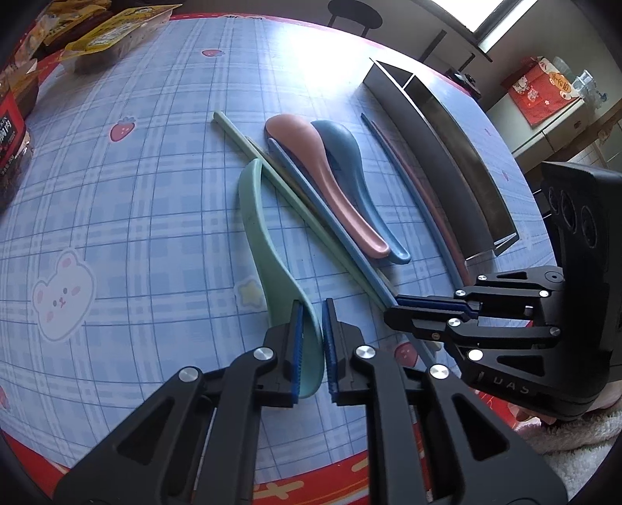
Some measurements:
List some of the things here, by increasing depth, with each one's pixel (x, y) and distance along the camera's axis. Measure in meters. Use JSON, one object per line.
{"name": "pink spoon", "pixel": [294, 133], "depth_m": 0.166}
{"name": "blue spoon", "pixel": [343, 147], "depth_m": 0.177}

